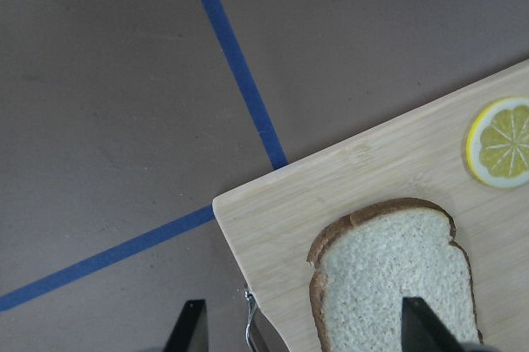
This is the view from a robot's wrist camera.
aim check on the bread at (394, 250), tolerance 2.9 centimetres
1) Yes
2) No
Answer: 2) No
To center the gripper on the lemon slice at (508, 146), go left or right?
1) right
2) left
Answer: 1) right
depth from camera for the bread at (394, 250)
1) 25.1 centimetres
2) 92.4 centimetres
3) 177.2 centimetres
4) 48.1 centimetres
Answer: 1) 25.1 centimetres
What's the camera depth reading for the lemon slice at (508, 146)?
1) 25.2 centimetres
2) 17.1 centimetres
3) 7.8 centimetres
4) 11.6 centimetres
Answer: 1) 25.2 centimetres
